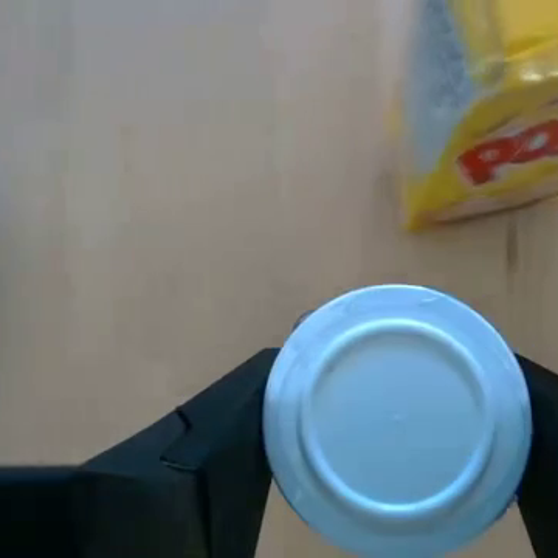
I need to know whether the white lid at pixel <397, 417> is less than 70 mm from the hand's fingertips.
yes
